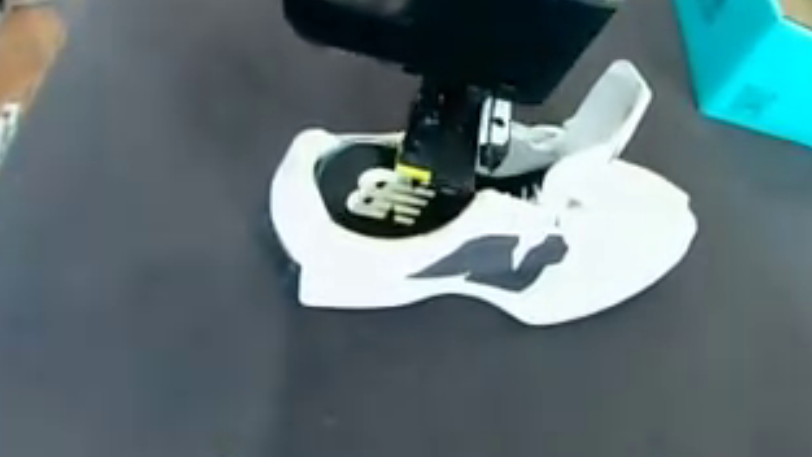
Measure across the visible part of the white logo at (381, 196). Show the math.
True span ≈ 3.9 cm
Endpoints: (359, 185), (420, 216)
Apparent span = √((420 − 359)² + (216 − 185)²) = 68 px
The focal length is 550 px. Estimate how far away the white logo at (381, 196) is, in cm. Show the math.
Depth = focal length × true span ÷ apparent span = 550 × 3.9 ÷ 68 = 31.5 cm
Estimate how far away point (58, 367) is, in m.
0.32
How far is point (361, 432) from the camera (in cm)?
33.9
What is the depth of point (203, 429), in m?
0.32
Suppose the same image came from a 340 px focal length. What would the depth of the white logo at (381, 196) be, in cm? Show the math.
Depth = focal length × true span ÷ apparent span = 340 × 3.9 ÷ 68 = 19.5 cm
